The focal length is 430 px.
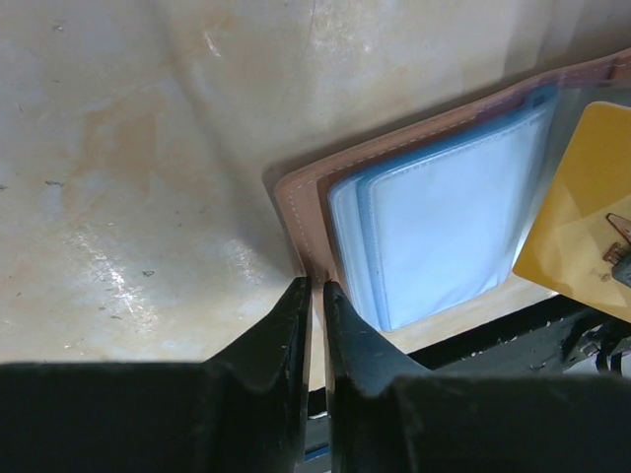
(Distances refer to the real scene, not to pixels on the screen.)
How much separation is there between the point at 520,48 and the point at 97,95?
0.104 m

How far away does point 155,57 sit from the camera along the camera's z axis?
0.084 m

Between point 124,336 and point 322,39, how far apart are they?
11.4 cm

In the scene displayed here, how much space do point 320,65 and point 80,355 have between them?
12.3cm

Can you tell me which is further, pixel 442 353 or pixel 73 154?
pixel 442 353

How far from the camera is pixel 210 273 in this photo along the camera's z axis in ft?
0.445

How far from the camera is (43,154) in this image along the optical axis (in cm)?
9.0

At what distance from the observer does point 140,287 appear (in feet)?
0.425

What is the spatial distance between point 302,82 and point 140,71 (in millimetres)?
35

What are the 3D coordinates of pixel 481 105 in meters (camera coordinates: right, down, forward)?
(0.045, -0.036, 0.116)

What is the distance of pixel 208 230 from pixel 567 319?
0.860 feet

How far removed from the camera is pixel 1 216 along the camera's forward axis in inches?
3.82

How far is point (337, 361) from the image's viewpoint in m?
0.079

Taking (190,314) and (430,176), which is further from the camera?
(190,314)

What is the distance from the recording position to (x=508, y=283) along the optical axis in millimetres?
211

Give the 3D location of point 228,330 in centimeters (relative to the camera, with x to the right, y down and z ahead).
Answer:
(-3.3, 3.6, 16.3)

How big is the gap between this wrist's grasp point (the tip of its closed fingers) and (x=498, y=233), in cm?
6.8

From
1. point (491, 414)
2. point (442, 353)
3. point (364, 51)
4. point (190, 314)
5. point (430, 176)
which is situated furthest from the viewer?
point (442, 353)

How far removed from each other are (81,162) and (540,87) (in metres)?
0.120

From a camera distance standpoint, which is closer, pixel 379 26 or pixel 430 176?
pixel 379 26

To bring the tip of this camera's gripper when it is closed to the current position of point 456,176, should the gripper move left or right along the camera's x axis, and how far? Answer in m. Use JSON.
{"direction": "right", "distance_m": 0.041}

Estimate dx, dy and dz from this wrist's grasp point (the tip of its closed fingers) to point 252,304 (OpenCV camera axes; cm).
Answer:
(-2.3, 0.6, 0.6)

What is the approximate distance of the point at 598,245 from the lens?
0.437 feet

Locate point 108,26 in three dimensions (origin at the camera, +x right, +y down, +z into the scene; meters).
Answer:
(-0.038, -0.039, 0.077)

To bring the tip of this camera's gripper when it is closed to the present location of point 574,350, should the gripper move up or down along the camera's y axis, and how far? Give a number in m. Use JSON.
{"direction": "down", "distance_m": 0.064}

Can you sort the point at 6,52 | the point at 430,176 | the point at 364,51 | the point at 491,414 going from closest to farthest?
the point at 491,414
the point at 6,52
the point at 364,51
the point at 430,176

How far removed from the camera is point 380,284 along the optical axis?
14.9 centimetres
